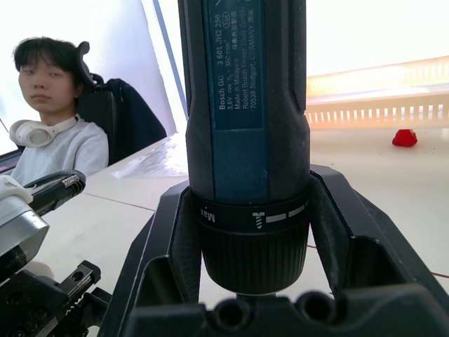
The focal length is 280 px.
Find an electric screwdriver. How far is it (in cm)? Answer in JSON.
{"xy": [248, 133], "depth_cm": 7.0}
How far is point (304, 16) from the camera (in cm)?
6.9
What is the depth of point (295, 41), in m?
0.067
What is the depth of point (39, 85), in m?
0.829
